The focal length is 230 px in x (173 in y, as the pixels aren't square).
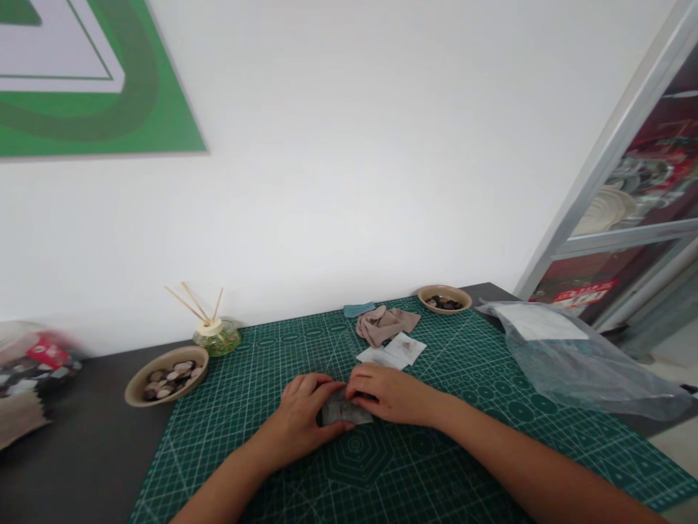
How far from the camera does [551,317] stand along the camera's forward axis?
0.445 metres

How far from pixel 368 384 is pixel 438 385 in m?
0.136

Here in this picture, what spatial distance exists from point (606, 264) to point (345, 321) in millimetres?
1420

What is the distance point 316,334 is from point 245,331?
0.519 feet

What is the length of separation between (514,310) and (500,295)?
0.346 ft

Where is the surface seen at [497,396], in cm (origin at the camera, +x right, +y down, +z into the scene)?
(22.1, 26.7, 33.5)

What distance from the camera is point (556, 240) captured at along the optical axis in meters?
0.576

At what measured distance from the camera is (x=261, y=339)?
464mm

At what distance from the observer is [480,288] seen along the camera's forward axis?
1.962 ft

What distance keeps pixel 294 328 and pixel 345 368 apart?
0.524 feet

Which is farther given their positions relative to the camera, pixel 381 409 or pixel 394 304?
pixel 394 304

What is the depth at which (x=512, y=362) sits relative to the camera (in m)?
0.387

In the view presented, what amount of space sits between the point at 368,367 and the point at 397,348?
11.7 cm

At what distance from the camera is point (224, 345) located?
0.425 meters

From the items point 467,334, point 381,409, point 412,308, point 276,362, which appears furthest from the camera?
point 412,308

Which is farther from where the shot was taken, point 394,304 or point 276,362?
point 394,304

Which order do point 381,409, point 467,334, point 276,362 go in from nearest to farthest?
point 381,409
point 276,362
point 467,334

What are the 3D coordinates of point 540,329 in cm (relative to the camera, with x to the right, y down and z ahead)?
(34.7, 16.3, 40.7)

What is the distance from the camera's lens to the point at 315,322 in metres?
0.505

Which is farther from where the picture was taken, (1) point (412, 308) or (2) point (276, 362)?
(1) point (412, 308)

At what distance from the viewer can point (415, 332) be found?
1.519 ft

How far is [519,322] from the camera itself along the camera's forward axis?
16.81 inches

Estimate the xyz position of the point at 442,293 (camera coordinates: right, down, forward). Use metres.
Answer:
(0.225, 0.102, 0.542)
